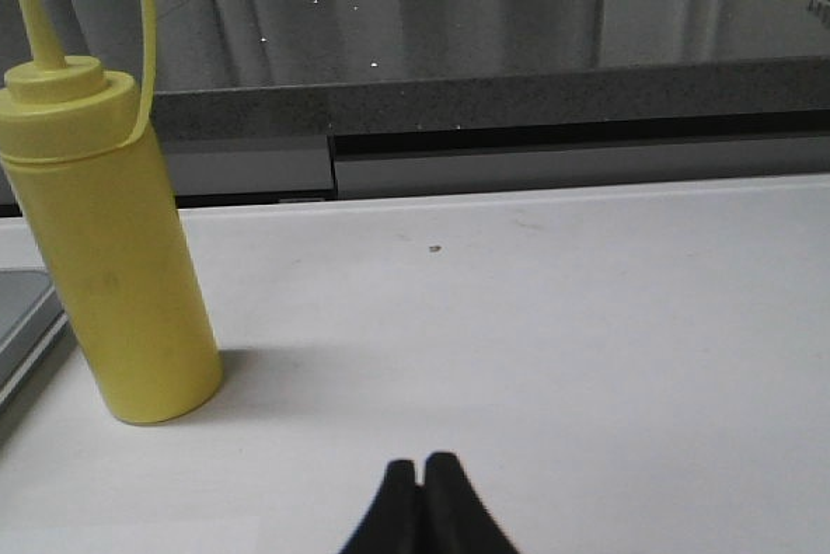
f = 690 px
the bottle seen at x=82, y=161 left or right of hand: Left.
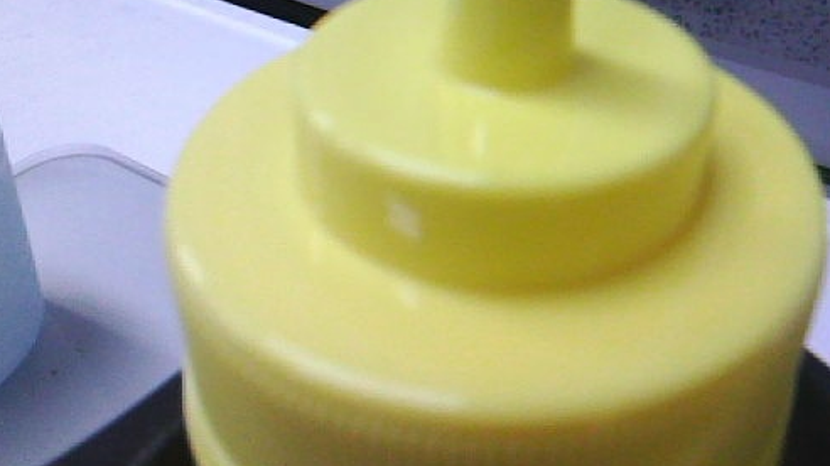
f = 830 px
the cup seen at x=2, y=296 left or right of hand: Left.
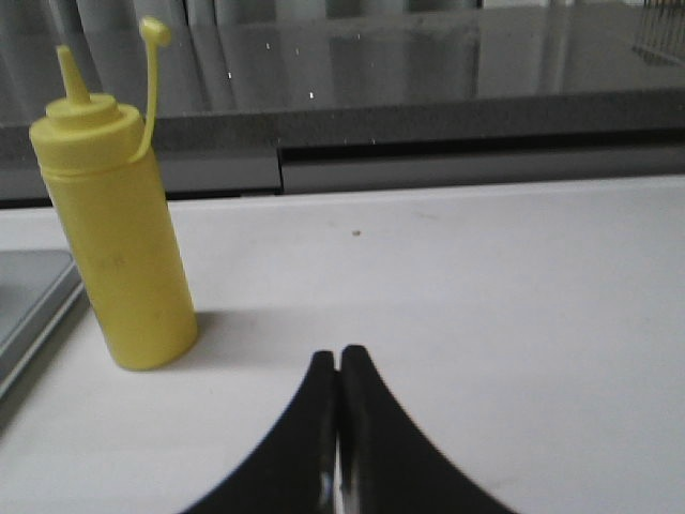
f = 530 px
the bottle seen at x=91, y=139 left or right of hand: Left.
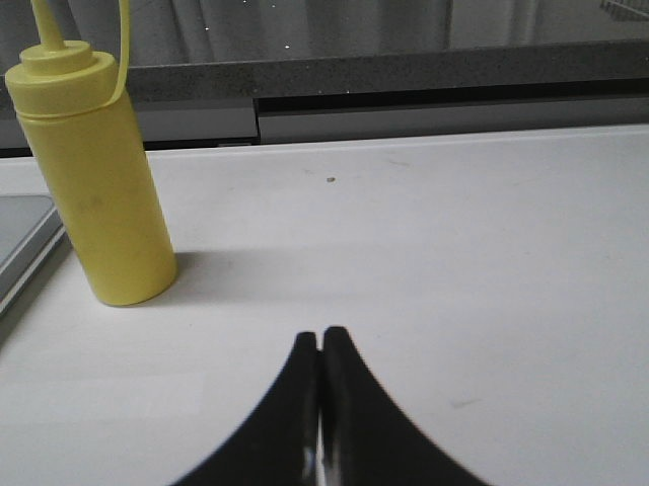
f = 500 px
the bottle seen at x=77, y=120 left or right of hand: Left.
